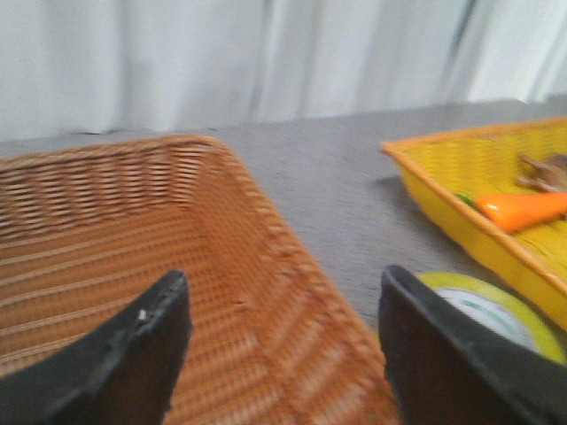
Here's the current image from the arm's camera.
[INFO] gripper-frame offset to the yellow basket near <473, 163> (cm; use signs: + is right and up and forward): [+21.8, -6.8, +37.4]
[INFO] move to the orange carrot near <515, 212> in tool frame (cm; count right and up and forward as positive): [+22.3, -9.0, +28.5]
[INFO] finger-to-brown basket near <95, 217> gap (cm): 30.7
